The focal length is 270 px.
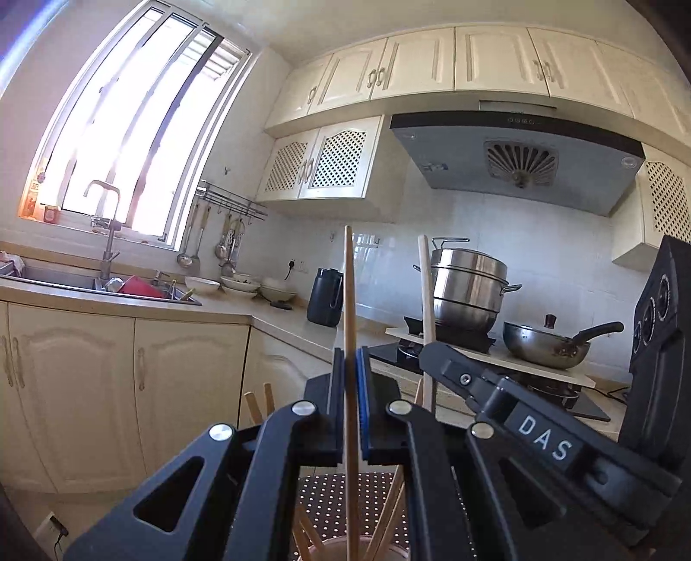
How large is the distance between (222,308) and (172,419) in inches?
17.22

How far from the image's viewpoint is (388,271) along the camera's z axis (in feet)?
4.18

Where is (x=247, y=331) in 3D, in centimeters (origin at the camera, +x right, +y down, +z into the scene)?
(-35.6, 14.9, 89.0)

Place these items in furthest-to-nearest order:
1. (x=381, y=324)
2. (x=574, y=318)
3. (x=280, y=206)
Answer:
(x=280, y=206) > (x=381, y=324) > (x=574, y=318)

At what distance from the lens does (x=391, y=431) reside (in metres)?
0.07

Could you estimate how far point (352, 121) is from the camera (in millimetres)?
1095

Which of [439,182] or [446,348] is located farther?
[439,182]

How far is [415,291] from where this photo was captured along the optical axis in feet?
3.90

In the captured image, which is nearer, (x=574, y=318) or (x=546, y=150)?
(x=546, y=150)

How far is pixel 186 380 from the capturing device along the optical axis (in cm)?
70.3

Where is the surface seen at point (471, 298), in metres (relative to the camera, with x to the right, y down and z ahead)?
(0.361, 0.028, 0.720)

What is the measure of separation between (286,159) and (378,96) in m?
0.64

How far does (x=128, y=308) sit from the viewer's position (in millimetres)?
529

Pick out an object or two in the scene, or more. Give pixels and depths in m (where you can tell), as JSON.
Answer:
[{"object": "steel steamer pot", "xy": [469, 289], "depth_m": 0.722}, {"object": "wall rail", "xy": [231, 207], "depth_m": 1.297}, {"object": "range hood", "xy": [514, 160], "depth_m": 0.726}, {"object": "sink", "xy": [65, 283]}]

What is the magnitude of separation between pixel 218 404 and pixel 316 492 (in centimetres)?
71.6

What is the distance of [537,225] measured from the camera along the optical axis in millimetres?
893

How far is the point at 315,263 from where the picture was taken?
4.985ft

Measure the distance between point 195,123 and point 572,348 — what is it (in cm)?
183.1
